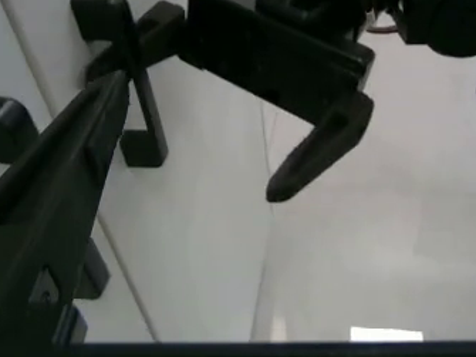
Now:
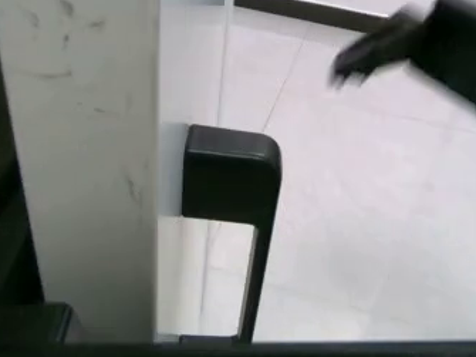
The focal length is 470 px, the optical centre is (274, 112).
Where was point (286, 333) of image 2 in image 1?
[355, 213]
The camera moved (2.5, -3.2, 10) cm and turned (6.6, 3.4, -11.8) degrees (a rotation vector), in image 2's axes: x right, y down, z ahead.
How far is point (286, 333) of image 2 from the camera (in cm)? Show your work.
Same point in image 1: (355, 213)
Lens distortion: small
Without the rotation = (355, 213) rotated by (-6.6, -3.4, 11.8) degrees = (300, 282)
Shift in y = 282 − 333 = -51 px
Pixels from centre = 282 − 112 = 170 px
Depth = (focal length × move down − pixels from centre × move ahead) / shift = (470 × (-3.2) − 170 × 10) / (-51) = (-1504 − 1700) / (-51) = -3204 / (-51) = 62.8 cm
